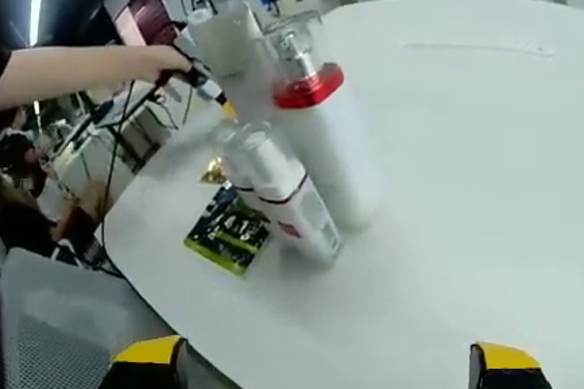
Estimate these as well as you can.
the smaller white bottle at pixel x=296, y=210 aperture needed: 1.4 inches
